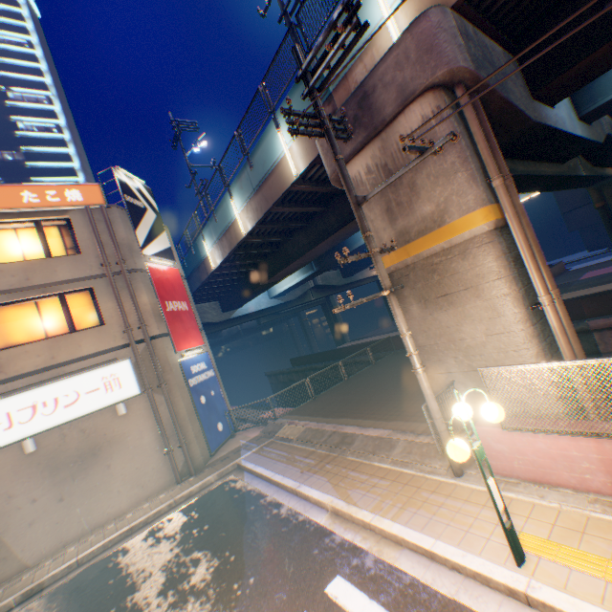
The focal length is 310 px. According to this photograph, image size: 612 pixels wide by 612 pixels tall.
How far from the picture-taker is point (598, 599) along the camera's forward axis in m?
3.50

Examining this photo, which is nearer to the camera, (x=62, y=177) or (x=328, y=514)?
(x=328, y=514)

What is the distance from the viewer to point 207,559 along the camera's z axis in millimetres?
7043

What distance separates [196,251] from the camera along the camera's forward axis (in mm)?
21203

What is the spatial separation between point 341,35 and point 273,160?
6.81m

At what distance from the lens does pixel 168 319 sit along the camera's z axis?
1385cm

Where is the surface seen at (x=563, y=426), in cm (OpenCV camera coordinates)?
(431, 201, 512)

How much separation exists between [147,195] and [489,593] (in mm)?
18704

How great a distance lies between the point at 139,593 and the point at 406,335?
817cm

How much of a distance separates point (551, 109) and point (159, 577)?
16.8 m

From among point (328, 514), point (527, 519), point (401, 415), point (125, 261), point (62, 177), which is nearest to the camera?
point (527, 519)

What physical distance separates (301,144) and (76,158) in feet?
137

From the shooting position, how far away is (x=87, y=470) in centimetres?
1068

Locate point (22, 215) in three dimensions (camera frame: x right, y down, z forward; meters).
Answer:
(-10.60, -3.38, 11.44)

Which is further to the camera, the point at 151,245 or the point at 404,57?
the point at 151,245

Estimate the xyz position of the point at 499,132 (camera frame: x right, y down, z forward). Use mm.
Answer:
(5206, -4666, 8227)

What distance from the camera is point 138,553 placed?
8.38 meters

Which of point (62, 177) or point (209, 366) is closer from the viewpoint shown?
point (209, 366)

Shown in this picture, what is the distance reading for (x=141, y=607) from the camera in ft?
20.7

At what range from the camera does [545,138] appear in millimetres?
9758

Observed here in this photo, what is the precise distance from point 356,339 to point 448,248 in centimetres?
2925

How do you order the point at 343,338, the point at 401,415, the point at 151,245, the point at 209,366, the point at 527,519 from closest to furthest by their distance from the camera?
the point at 527,519 → the point at 401,415 → the point at 151,245 → the point at 209,366 → the point at 343,338

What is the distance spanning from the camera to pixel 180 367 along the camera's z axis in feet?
44.3
